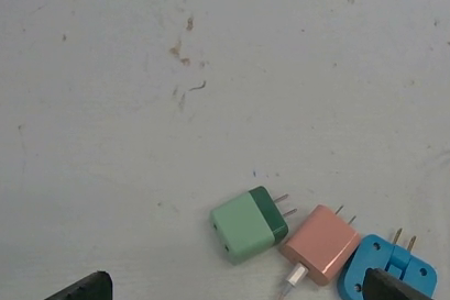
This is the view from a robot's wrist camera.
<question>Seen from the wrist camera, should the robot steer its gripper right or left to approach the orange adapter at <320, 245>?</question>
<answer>right</answer>
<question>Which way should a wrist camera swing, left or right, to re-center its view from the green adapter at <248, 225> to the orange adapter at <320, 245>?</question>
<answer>right</answer>
